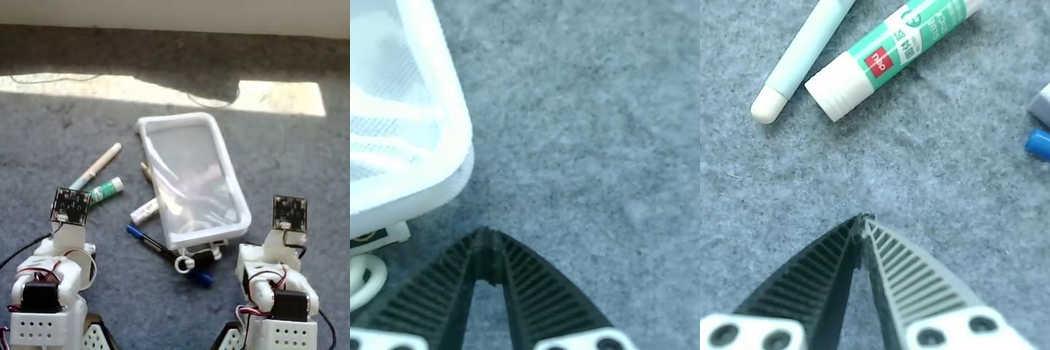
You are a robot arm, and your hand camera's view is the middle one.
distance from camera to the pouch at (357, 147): 140 millimeters.
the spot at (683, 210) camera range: 134 millimeters.
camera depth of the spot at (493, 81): 146 millimeters.
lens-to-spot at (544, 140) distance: 141 millimeters.
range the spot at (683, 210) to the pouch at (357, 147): 138 millimeters.
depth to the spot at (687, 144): 139 millimeters.
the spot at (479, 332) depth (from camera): 129 millimeters.
